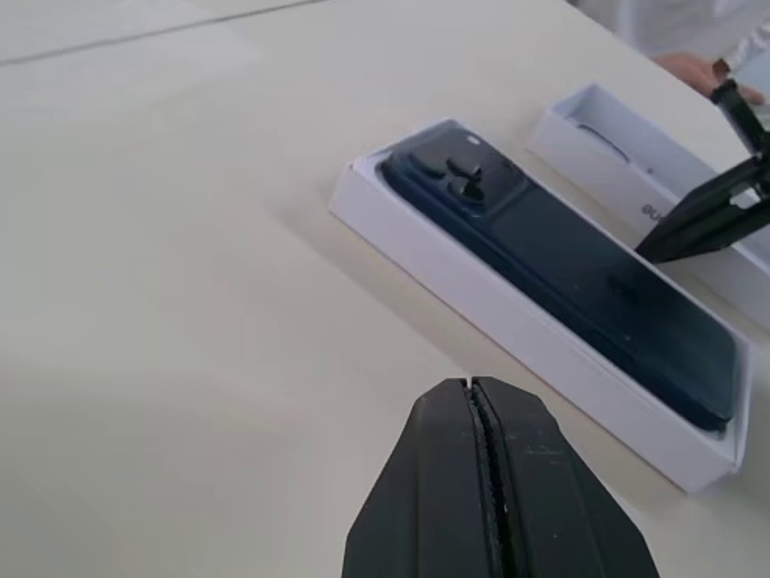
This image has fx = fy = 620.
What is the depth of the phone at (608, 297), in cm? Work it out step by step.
Physical size ≈ 16.0 cm
Edge pixels: (407, 140), (735, 396)
Size in the image = √((735 - 407)² + (396 - 140)²) = 416 px
Depth = focal length × physical size / size in the image = 620 × 16.0 / 416 = 23.8 cm
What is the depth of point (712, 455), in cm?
21.4
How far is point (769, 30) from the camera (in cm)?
95.7
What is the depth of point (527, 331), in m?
0.226
